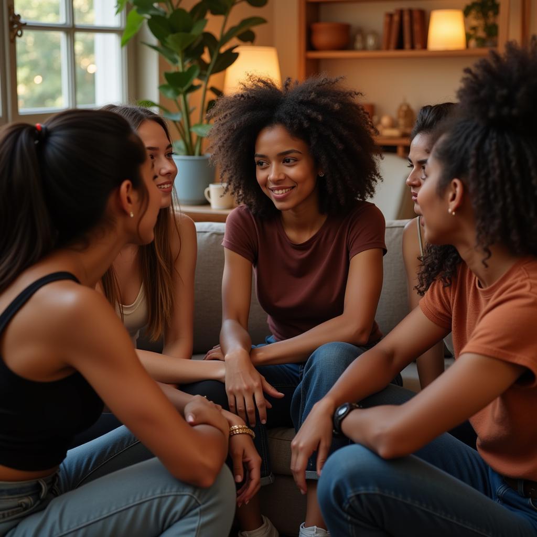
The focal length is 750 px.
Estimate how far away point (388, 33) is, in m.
4.859
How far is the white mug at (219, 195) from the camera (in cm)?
343.9
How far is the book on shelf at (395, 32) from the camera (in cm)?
483.2
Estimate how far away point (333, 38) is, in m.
4.922
